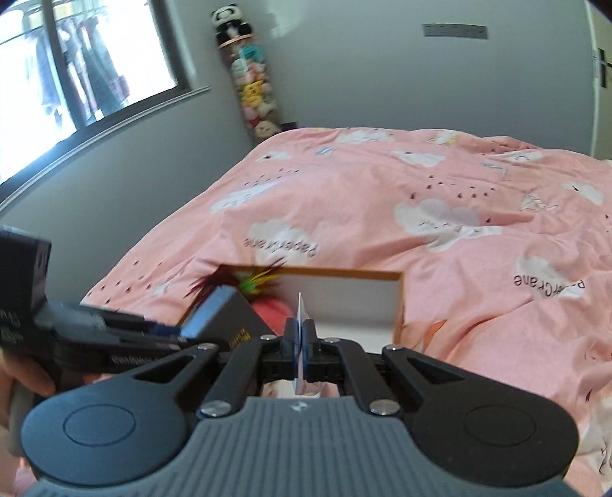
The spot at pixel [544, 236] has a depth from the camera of 38.9 centimeters.
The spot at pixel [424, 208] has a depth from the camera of 58.2 centimeters.
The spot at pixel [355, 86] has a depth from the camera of 167.6 centimeters.
